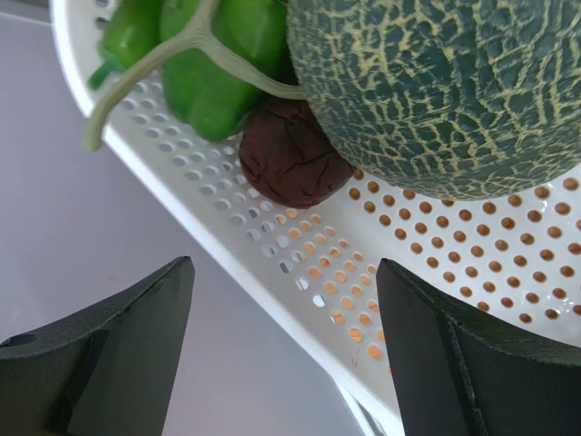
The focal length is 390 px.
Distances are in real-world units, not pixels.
spatial distance point (384, 39) to point (518, 286): 17 centimetres
point (384, 39) distance to camera: 10 centimetres
point (289, 277) z-depth: 19 centimetres
farther target (point (518, 286), point (411, 35)): point (518, 286)
sensor-to-point (541, 310) distance: 21 centimetres
